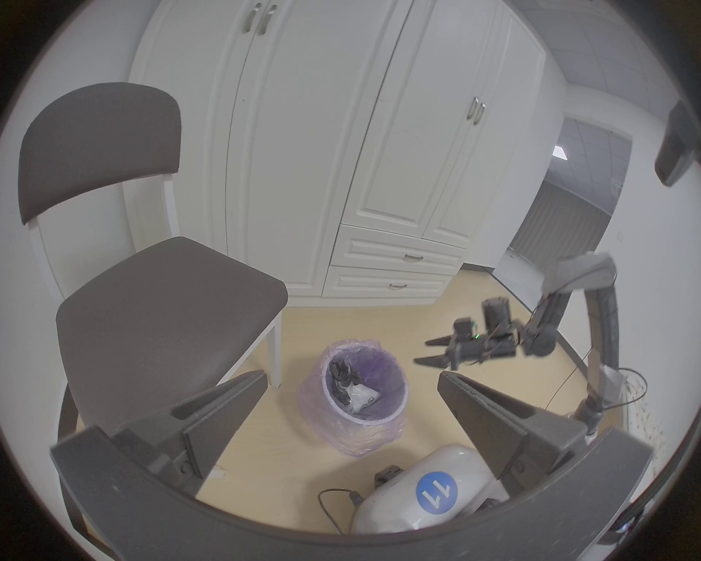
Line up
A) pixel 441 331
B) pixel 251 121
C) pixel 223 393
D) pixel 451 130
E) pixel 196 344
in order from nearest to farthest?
1. pixel 223 393
2. pixel 196 344
3. pixel 251 121
4. pixel 451 130
5. pixel 441 331

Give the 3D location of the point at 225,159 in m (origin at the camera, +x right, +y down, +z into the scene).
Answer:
(-0.365, -0.355, 0.431)

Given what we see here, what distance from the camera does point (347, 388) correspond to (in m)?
0.46

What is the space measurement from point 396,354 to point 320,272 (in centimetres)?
50.7

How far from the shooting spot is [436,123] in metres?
0.52

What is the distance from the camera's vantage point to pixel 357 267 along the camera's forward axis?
836 millimetres

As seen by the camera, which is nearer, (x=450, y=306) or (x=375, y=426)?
(x=375, y=426)

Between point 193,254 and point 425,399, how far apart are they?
90.7cm

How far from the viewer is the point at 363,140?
517 millimetres

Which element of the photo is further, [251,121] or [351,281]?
[351,281]

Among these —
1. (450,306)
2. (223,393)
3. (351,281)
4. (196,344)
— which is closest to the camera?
(223,393)

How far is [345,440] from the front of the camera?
1.116 feet

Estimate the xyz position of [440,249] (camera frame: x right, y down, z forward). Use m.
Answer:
(0.463, -0.162, 0.902)

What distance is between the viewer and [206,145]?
385mm

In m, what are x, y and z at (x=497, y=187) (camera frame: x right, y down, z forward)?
(0.760, -0.478, 0.754)

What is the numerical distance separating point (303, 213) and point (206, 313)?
47.3cm

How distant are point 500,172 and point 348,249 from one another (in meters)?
0.85

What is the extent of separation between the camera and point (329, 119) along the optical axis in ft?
1.47

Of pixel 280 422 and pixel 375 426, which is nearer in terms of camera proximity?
pixel 375 426

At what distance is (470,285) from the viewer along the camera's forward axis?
1714 mm

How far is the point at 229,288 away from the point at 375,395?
0.48 m

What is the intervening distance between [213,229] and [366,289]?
0.71 m

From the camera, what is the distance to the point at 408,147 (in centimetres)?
55.8
